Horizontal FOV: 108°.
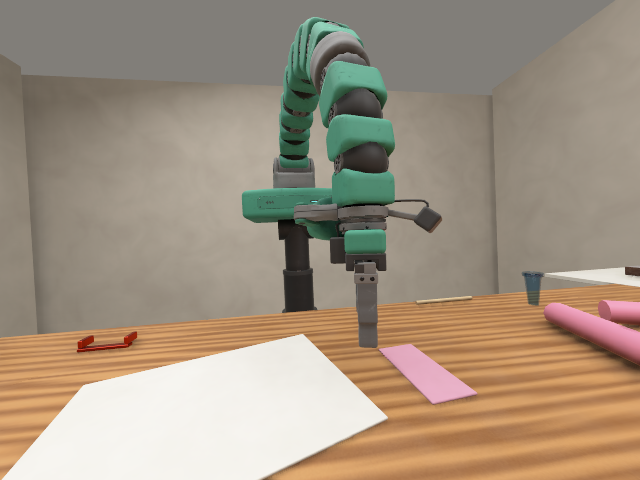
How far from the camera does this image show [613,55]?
5.810ft

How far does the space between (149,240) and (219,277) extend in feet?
2.576

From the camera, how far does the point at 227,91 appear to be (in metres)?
2.488

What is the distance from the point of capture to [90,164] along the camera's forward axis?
2.316m

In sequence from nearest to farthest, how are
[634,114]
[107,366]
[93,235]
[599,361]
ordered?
[599,361], [107,366], [634,114], [93,235]

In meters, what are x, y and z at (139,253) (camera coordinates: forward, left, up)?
(2.385, 1.833, -0.137)

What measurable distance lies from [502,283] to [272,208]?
10.224 ft

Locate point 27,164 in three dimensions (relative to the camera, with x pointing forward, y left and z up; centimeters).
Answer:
(224.3, 279.3, 72.1)

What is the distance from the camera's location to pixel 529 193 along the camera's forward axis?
242.6cm

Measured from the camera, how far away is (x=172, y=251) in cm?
242.8

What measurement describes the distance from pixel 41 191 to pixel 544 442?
3.595m

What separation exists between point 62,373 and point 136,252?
8.214 feet

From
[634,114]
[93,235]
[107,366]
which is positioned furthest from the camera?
[93,235]

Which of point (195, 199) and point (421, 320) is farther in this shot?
point (195, 199)

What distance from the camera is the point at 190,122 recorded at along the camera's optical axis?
2440mm

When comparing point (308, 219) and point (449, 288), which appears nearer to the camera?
point (308, 219)

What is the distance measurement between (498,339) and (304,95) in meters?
0.690

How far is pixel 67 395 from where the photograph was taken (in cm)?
30.2

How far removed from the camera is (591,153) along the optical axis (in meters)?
1.923

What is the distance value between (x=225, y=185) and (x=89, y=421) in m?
2.490

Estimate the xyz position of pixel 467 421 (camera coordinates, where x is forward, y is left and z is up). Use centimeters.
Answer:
(23.3, -14.7, -18.0)

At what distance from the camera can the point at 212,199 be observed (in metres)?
2.477
